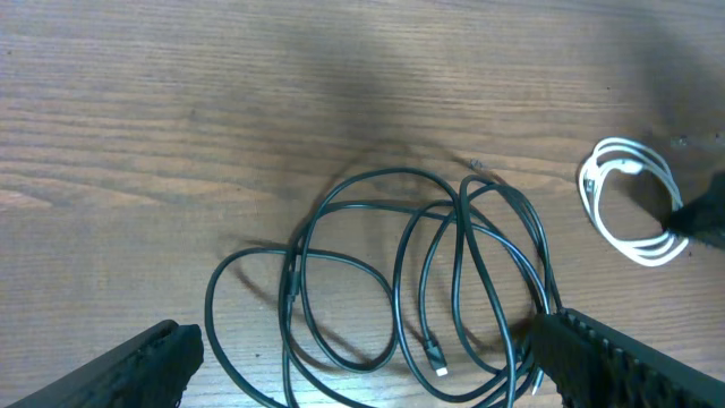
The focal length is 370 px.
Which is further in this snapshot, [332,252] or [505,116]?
[505,116]

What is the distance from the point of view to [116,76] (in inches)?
11.54

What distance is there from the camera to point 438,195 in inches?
12.34

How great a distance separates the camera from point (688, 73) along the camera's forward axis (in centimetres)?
39.0

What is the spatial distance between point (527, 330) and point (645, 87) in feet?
0.93

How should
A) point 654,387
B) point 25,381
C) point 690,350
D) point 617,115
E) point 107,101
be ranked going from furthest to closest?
point 617,115 → point 690,350 → point 107,101 → point 25,381 → point 654,387

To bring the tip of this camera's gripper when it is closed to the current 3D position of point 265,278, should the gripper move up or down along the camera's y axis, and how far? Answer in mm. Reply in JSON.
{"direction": "down", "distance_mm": 21}

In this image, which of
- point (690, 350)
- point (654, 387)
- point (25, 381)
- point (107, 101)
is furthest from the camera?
point (690, 350)

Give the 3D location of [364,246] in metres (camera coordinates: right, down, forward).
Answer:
(-0.001, 0.033, 0.293)

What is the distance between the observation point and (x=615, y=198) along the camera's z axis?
0.34 metres

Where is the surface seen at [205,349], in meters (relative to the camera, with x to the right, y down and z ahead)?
(-0.113, 0.102, 0.258)

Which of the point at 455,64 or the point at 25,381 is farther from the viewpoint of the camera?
the point at 455,64

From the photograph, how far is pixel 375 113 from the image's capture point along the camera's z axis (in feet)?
1.06

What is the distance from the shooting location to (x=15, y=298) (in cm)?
24.7

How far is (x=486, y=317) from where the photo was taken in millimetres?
295

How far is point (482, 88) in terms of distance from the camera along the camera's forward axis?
13.59 inches

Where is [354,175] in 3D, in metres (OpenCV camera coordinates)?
(-0.009, -0.025, 0.306)

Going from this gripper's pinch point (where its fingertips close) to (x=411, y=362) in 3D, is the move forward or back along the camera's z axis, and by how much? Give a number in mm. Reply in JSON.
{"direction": "forward", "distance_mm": 172}

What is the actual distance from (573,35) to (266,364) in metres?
0.42

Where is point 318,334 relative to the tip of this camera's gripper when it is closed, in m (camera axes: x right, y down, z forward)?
(-0.033, 0.061, 0.173)

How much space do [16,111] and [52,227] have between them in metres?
0.10

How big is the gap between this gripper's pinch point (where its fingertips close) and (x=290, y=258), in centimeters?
19.3

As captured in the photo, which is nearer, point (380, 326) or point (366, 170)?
point (380, 326)

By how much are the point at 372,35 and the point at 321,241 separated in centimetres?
19.7

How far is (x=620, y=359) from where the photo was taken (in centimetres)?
6.8

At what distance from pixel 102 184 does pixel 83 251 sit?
0.05m

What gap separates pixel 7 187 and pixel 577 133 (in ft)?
1.55
